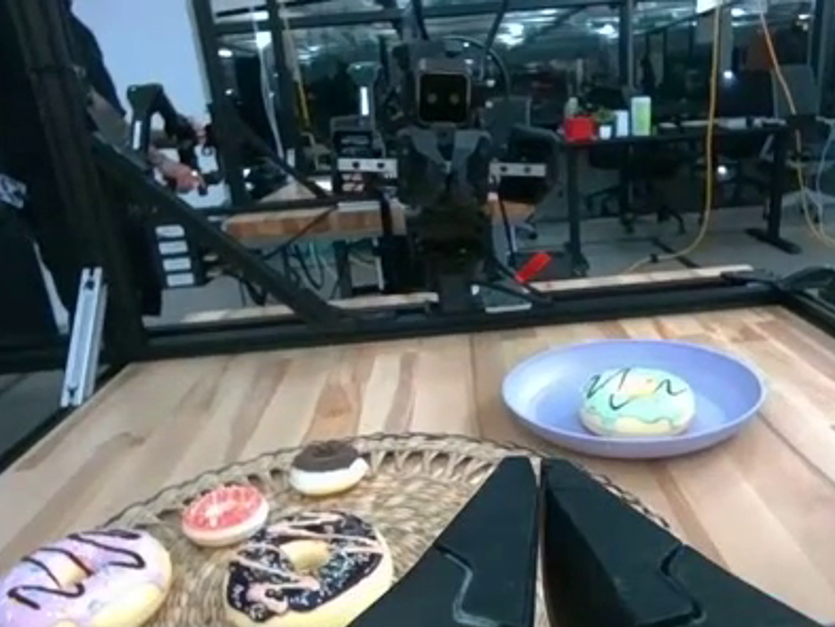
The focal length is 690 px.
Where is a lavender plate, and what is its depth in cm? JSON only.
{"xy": [543, 382], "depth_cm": 58.3}
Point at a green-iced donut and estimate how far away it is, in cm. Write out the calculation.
Position in the image: (638, 399)
Edges: (583, 402), (694, 402)
Apparent size = 694 - 583 = 111 px
True size ≈ 7.8 cm
Depth = focal length × true size / apparent size = 690 × 7.8 / 111 = 48.5 cm
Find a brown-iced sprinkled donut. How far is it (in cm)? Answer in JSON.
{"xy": [308, 572], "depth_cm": 32.8}
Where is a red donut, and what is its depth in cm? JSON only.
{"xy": [223, 517], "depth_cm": 40.3}
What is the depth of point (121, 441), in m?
0.563
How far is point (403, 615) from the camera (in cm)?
6.0
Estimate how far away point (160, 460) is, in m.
0.524
